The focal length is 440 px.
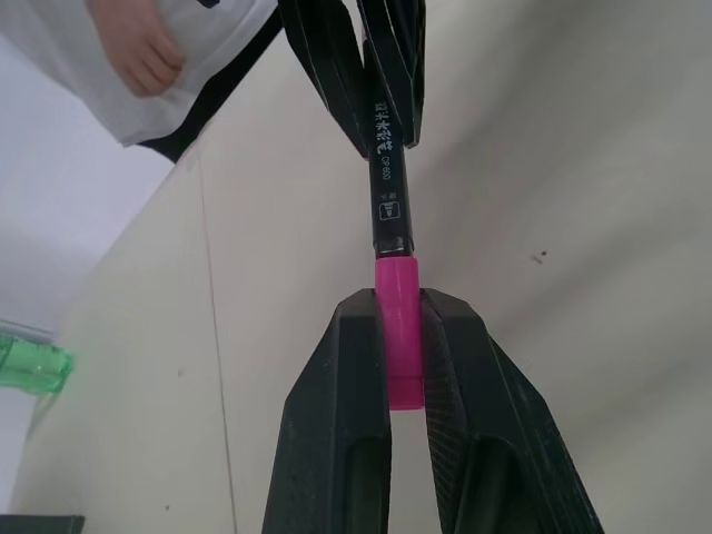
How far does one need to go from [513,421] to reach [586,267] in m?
0.12

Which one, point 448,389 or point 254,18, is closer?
point 448,389

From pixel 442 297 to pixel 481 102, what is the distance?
0.572 ft

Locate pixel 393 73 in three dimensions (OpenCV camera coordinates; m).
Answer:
(0.010, -0.053, 0.119)

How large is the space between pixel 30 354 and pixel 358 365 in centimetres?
59.1

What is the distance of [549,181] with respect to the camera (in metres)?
0.19

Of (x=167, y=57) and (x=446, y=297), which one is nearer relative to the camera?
(x=446, y=297)

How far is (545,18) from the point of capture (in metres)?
0.23

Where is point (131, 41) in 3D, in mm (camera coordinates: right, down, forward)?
(-278, -282, 538)

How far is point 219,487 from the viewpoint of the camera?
26.1 cm

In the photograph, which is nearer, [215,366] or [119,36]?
[215,366]

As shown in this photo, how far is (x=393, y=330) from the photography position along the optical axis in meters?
0.09

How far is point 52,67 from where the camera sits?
1.912 feet

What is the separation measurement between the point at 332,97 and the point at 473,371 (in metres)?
0.09

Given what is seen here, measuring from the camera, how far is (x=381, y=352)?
7.2 cm

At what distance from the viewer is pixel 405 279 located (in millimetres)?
98

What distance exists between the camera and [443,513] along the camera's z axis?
0.07 metres

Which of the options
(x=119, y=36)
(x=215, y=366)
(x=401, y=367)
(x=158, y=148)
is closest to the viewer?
(x=401, y=367)

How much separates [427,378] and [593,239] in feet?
0.38

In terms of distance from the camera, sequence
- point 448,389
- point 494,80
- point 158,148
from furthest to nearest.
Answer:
point 158,148, point 494,80, point 448,389

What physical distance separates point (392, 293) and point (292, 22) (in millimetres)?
80

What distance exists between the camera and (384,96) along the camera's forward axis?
125 millimetres

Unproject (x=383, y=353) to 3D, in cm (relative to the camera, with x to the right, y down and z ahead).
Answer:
(0.5, 1.4, 7.2)
